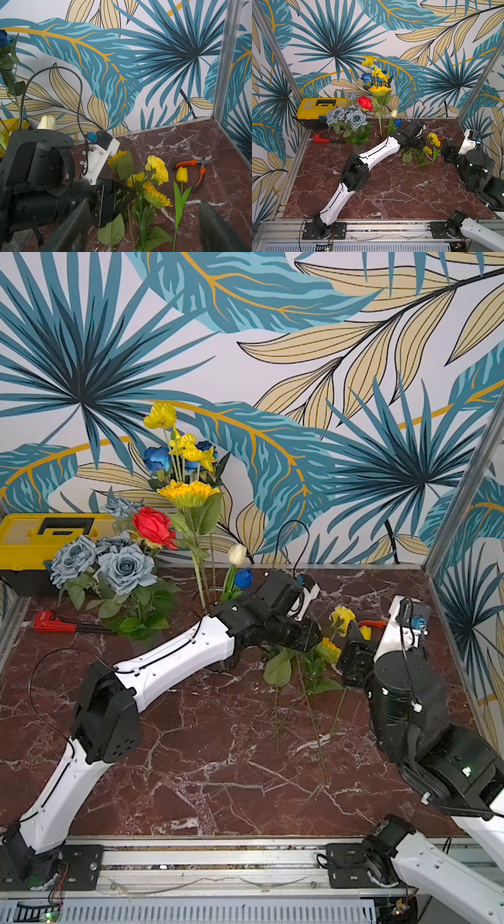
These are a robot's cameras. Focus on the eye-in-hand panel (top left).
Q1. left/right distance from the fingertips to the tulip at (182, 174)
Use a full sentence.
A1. For the fingers to line up with the tulip at (182, 174), the hand should shift 0.125 m to the right.

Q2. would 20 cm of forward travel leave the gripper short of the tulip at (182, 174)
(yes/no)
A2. Yes

